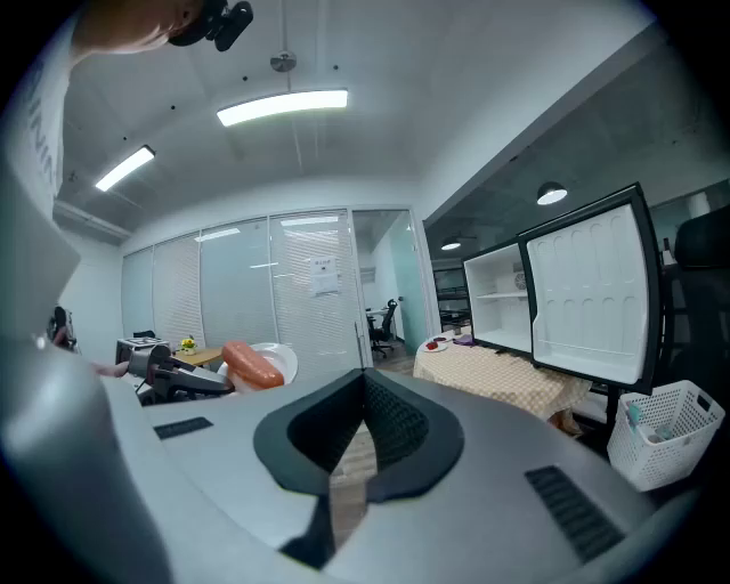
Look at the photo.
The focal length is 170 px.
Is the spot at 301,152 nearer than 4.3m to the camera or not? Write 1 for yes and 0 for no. 1
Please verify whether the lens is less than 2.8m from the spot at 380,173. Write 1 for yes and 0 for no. 1
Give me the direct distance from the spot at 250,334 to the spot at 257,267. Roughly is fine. 0.8m.
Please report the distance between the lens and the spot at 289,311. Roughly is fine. 1.8m.
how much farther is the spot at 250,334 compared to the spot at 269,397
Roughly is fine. 1.6m.
